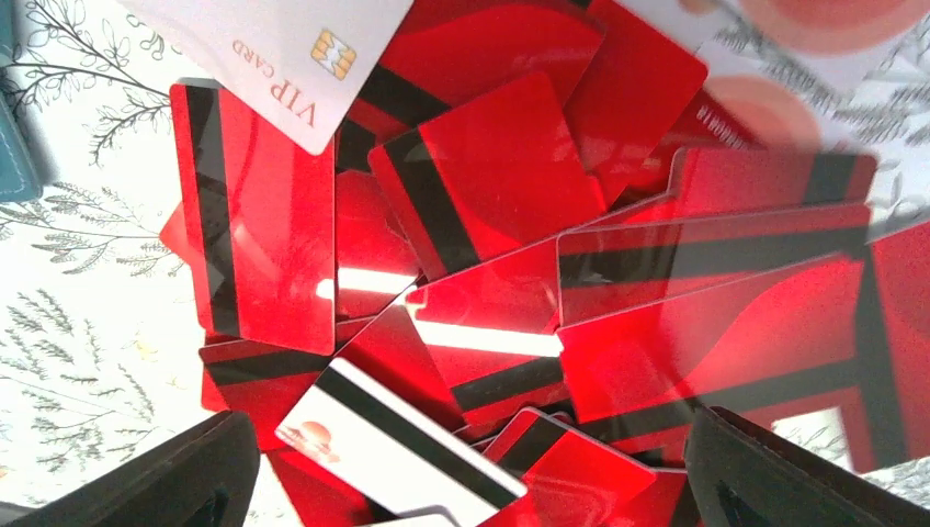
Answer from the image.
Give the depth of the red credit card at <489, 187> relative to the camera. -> 5.2 inches
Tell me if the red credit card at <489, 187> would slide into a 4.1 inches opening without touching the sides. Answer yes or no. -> yes
